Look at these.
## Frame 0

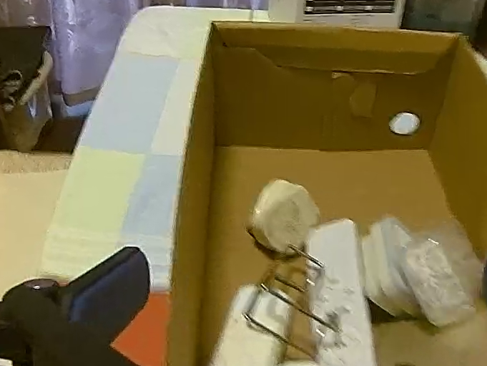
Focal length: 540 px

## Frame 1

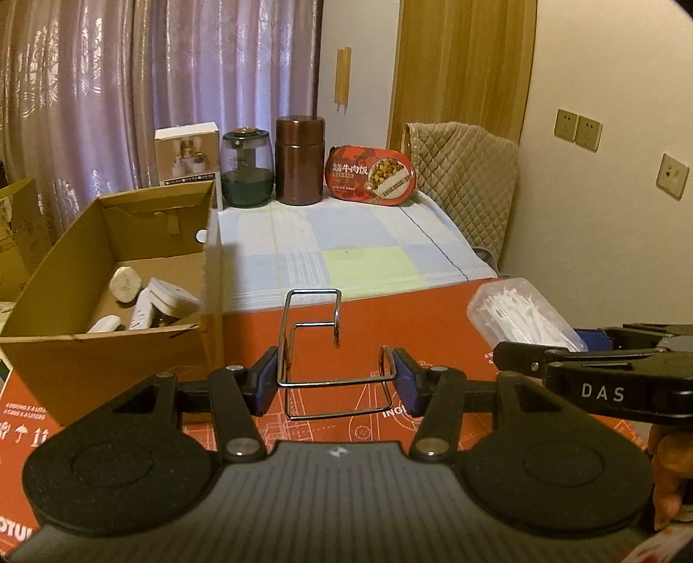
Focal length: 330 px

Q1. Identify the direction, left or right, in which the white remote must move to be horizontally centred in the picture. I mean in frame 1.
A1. Right

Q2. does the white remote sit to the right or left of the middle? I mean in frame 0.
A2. Right

